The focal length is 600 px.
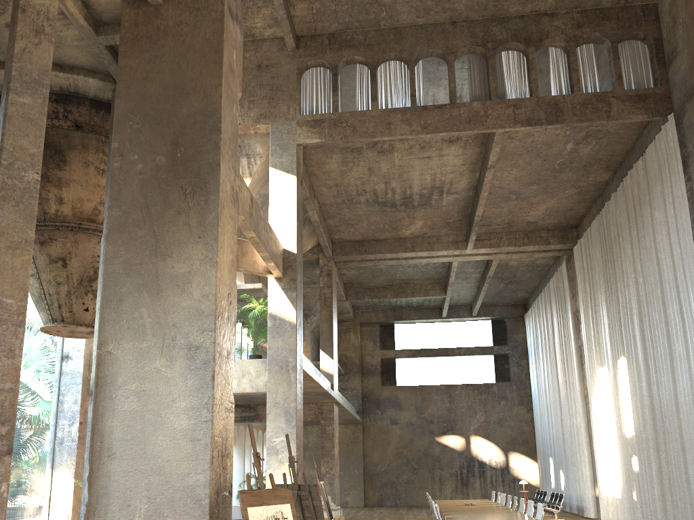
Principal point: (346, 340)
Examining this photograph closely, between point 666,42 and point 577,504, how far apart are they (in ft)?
46.2

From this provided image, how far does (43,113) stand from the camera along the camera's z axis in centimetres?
525

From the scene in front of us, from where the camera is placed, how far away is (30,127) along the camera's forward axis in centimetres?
515

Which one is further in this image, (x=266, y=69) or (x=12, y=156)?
(x=266, y=69)

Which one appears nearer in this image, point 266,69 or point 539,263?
point 266,69

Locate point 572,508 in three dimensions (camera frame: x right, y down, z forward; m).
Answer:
(7.93, 5.91, 20.96)

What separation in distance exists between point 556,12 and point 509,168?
3683mm

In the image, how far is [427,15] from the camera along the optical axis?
43.6 ft

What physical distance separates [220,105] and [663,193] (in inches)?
418

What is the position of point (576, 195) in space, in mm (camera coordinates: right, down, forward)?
(6643, -4206, 17245)

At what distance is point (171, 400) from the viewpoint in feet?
16.9

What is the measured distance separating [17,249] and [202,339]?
1.66 m

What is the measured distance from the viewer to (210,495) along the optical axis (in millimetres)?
4948

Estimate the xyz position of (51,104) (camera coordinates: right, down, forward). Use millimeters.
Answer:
(-3691, -2946, 7431)

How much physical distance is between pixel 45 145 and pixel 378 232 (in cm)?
1316

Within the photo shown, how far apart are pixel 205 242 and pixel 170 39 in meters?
2.21

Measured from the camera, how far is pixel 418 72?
13.7 m

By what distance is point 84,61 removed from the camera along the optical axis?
23.0ft

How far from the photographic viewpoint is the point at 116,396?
5.21 metres

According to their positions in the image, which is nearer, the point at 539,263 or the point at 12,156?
the point at 12,156

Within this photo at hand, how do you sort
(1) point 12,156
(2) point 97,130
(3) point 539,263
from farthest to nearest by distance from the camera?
(3) point 539,263 > (2) point 97,130 > (1) point 12,156

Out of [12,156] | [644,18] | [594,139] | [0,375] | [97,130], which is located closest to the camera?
[0,375]

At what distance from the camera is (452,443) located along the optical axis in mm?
27834
